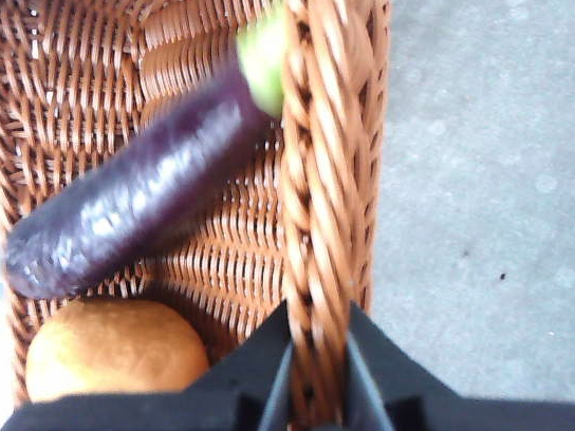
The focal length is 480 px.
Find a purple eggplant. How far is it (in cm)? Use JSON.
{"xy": [136, 208], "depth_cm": 16.7}
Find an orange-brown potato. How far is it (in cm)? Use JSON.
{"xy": [114, 350], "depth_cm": 17.5}
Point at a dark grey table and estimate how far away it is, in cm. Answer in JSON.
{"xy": [506, 171], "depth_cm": 28.9}
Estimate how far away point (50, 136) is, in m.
0.216
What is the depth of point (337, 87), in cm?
9.8
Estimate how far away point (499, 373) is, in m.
0.276
